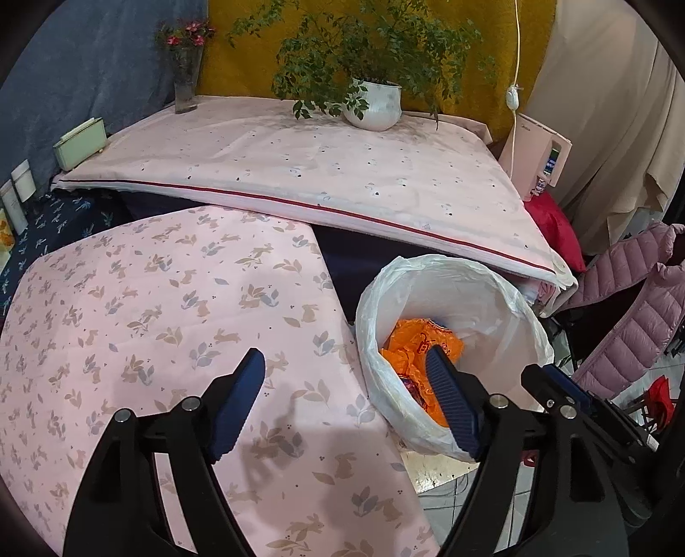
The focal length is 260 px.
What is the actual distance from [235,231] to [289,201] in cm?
9.0

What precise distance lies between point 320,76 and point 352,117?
151mm

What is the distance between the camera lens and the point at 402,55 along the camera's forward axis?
41.7 cm

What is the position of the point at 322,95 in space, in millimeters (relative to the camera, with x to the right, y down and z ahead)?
(-52, -447, 533)

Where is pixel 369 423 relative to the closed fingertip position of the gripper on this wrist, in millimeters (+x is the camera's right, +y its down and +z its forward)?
(23, 92, 74)

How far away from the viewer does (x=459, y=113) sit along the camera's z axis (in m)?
0.721

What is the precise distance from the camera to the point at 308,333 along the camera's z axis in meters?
0.259

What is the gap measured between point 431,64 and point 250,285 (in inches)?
28.64

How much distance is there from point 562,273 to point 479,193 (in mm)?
323

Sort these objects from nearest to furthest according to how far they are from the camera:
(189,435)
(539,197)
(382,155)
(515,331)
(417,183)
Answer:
(189,435) < (515,331) < (417,183) < (382,155) < (539,197)

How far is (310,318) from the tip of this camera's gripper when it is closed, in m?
0.144

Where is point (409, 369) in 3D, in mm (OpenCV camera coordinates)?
(102, 140, 377)

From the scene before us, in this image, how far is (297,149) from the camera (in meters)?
0.486

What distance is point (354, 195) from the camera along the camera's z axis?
1.237 feet

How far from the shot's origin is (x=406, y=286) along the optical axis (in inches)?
13.24

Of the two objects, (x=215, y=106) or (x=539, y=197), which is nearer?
(x=539, y=197)

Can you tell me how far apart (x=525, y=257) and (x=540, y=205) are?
0.459m

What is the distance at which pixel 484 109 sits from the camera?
25.96 inches

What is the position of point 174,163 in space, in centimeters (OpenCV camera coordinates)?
(-32.4, -21.9, 39.5)

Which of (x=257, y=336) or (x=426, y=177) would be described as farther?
(x=426, y=177)

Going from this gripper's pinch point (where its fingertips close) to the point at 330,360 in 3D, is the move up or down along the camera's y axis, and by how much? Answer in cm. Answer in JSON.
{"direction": "down", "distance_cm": 4.4}

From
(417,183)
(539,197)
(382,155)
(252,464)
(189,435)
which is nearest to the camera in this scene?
(189,435)

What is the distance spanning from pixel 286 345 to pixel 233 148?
17.49 inches

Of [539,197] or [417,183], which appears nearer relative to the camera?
[417,183]

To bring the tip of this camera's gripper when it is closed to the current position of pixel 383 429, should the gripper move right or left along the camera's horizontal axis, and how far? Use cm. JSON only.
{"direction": "right", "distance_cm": 3.6}

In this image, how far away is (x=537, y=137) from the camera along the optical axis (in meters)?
0.493

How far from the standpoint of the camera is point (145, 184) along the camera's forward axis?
0.380 metres
